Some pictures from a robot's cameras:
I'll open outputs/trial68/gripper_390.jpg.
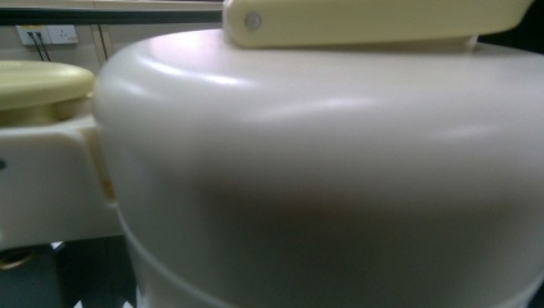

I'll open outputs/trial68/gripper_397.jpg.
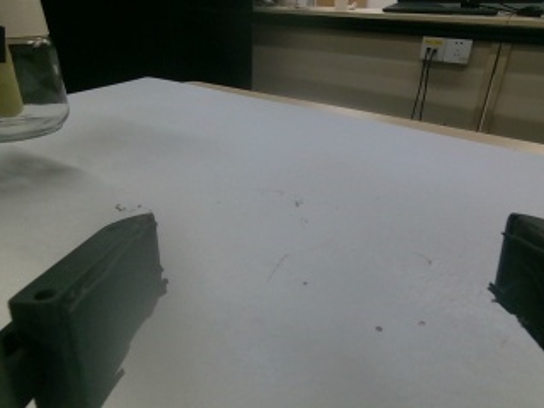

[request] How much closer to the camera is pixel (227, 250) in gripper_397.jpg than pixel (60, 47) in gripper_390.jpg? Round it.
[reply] 88 cm.
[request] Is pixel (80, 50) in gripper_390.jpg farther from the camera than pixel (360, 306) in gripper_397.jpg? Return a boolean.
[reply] True
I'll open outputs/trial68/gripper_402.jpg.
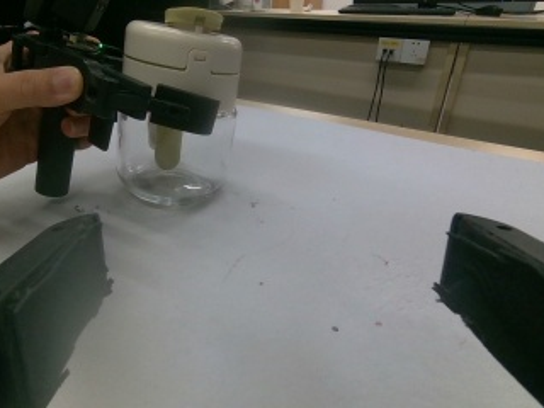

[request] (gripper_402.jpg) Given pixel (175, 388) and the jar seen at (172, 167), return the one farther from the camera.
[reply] The jar seen at (172, 167).
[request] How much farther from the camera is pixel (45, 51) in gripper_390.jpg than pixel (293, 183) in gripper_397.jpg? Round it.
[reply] 77 cm.
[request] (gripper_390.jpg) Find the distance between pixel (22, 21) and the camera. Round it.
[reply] 92 cm.
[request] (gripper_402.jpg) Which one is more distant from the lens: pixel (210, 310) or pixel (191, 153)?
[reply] Pixel (191, 153).
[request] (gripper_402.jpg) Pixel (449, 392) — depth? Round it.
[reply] 16 cm.
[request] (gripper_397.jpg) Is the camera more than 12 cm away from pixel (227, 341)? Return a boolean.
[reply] True
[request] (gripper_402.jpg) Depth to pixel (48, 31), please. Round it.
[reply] 21 cm.
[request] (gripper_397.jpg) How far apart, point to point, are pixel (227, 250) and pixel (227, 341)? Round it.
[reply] 7 cm.
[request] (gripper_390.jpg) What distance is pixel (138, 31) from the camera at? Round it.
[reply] 125 cm.
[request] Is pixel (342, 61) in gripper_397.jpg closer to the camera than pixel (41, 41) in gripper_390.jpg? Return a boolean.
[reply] False
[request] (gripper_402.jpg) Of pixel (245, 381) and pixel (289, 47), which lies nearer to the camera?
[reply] Pixel (245, 381).
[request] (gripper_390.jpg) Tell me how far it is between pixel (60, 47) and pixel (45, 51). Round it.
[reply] 5 cm.
